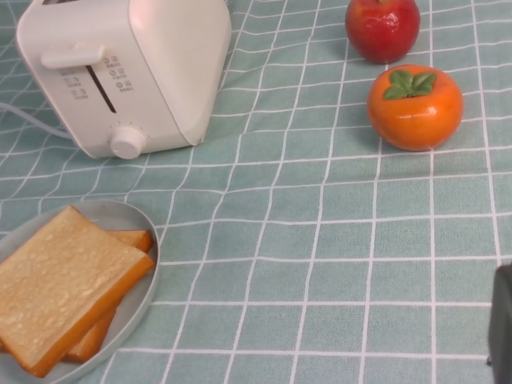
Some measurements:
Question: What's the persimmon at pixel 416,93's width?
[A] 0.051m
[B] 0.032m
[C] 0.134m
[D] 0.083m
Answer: [D]

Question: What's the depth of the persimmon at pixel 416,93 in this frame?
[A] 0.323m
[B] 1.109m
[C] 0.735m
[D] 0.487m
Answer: [D]

